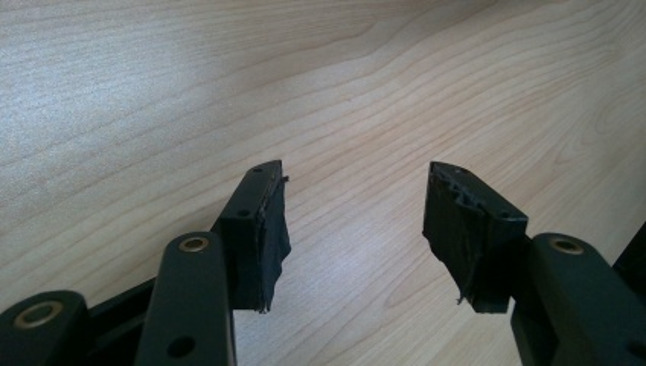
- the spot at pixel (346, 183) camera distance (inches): 6.1
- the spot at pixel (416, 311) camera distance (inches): 6.9
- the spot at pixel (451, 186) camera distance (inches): 3.5
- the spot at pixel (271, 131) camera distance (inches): 5.3
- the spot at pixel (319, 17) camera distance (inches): 5.8
